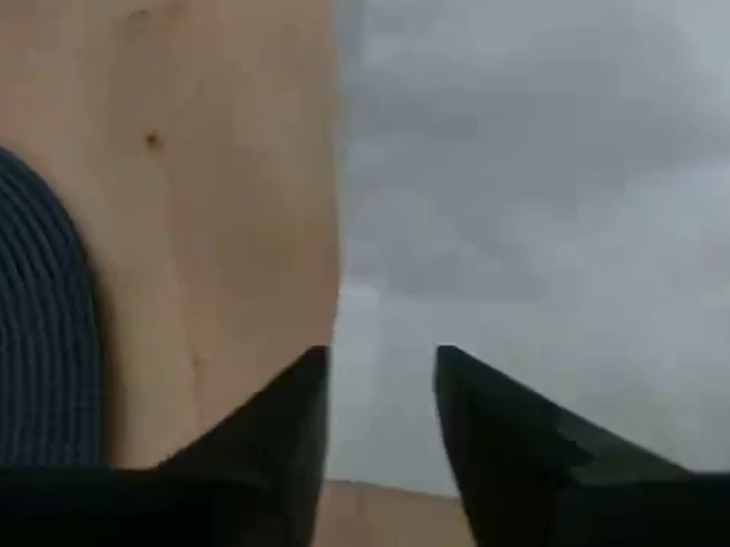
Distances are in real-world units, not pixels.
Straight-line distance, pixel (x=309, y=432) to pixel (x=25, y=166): 0.204 m.
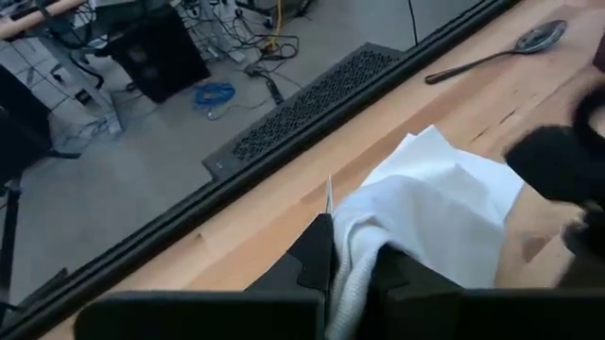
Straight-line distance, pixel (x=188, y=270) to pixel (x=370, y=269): 0.272 m.
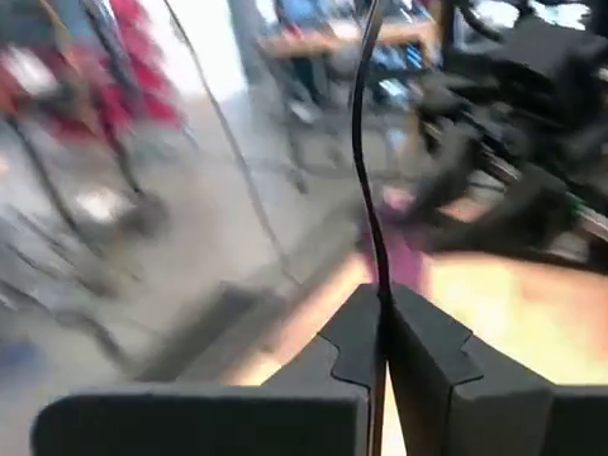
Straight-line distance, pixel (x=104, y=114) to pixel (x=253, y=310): 2.499 m.
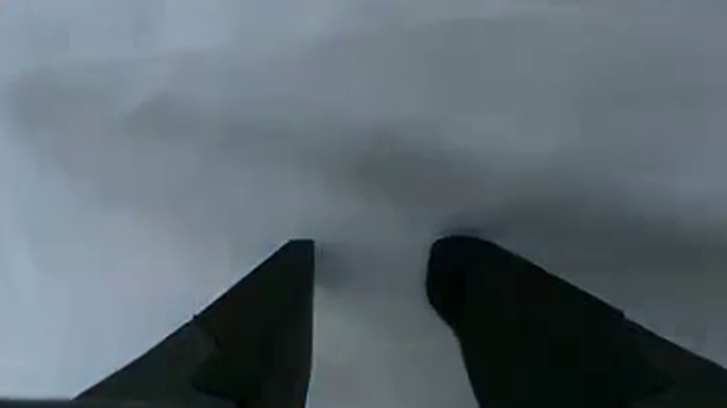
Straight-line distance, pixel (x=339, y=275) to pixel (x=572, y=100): 0.049 m.
